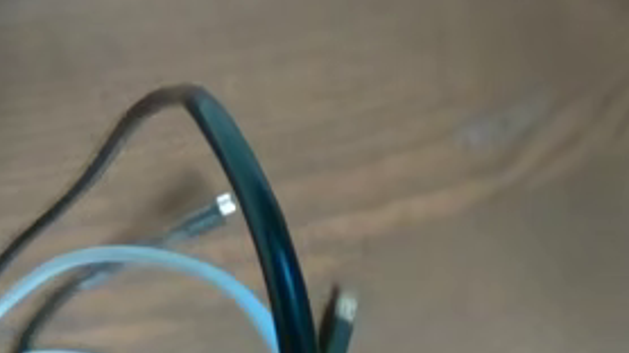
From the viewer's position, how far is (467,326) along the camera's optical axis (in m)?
0.432

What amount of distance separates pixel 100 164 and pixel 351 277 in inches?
5.75

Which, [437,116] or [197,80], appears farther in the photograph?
[437,116]

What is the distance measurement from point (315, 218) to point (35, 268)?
0.483 feet

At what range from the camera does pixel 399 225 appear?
426 mm

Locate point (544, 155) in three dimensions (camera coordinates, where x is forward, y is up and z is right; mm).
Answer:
(500, 14, 156)

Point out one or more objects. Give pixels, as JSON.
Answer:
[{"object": "black cable", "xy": [243, 179]}]

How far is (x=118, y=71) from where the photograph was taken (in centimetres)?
36.7

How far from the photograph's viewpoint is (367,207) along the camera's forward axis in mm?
419

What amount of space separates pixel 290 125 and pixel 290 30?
0.057 meters

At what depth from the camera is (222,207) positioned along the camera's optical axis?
1.230ft

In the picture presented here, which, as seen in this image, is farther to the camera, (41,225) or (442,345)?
(442,345)

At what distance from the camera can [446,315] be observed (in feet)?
1.401

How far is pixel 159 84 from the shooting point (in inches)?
14.78

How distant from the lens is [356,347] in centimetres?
39.3

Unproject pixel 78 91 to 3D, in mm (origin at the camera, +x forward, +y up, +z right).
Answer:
(354, 41, -114)

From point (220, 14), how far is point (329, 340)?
0.606 ft
